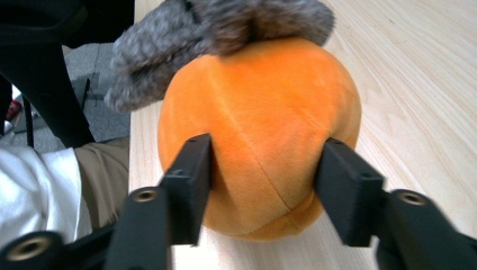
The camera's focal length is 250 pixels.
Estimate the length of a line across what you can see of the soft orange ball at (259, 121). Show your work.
Real size ≈ 9.6 cm
Edge pixels: (259, 42), (259, 240)
Apparent size = 240 - 42 = 198 px
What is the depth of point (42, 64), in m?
0.344
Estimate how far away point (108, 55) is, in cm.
145.0
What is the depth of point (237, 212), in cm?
8.9
